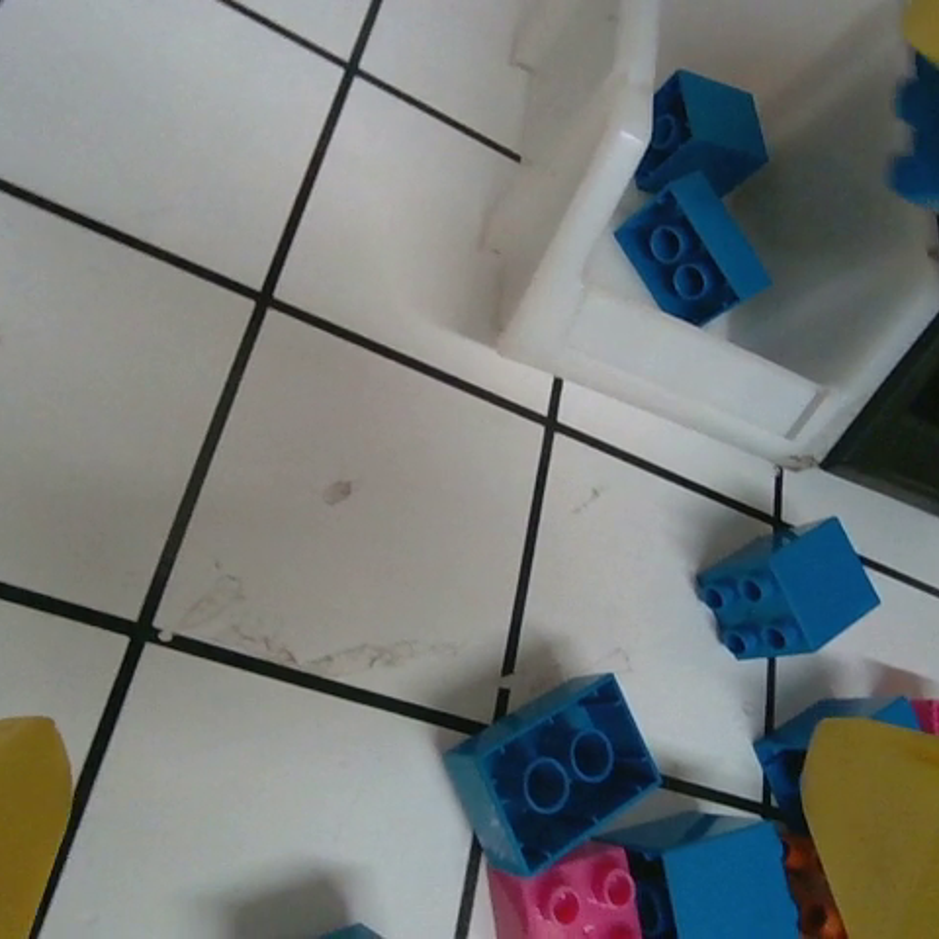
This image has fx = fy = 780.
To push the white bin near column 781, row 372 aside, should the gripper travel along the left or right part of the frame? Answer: right
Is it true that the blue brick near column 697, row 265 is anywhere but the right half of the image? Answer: no
